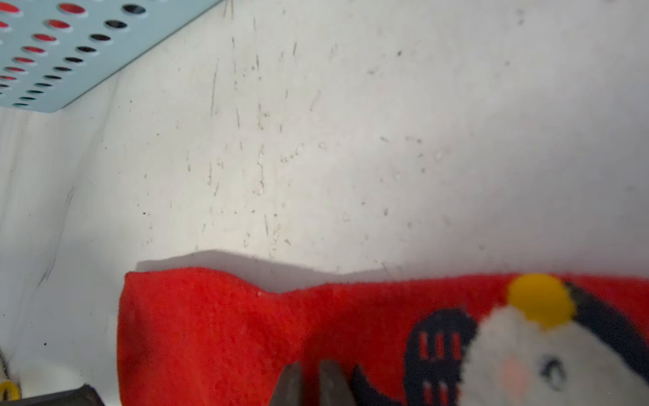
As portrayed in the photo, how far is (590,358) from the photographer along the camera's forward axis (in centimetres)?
6.1

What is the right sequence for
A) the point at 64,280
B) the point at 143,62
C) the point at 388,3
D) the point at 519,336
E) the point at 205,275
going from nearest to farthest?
the point at 519,336 → the point at 388,3 → the point at 205,275 → the point at 143,62 → the point at 64,280

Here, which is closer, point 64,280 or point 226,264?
point 226,264

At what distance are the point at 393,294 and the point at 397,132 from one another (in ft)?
0.138

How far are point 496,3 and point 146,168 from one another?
0.161 metres

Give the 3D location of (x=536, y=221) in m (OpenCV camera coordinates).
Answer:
(0.048, 0.004, 0.072)

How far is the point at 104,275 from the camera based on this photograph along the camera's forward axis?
18.7cm

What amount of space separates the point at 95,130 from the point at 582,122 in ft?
0.785

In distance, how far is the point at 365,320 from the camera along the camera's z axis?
0.282ft

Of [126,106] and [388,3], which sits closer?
[388,3]

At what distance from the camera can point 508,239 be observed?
0.075 metres

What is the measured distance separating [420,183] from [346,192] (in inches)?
0.90

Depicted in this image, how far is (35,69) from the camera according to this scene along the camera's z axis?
0.155 m

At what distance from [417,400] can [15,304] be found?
408mm

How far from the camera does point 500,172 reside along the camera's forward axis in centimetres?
7.6

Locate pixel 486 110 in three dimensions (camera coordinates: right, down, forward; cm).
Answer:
(3.9, -2.1, 7.7)

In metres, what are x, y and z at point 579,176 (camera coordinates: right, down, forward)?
(0.054, -0.005, 0.068)

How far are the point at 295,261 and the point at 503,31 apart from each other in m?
0.084

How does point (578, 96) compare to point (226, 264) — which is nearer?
point (578, 96)

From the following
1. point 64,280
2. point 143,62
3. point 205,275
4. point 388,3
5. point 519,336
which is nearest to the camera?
point 519,336

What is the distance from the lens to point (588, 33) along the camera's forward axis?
0.221 feet

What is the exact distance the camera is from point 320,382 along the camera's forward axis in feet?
0.282

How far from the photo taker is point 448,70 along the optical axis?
0.081 m
